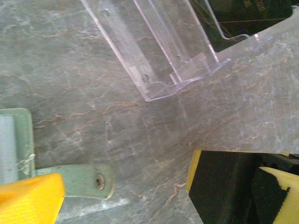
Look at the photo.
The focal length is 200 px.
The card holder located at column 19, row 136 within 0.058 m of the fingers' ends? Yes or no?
no
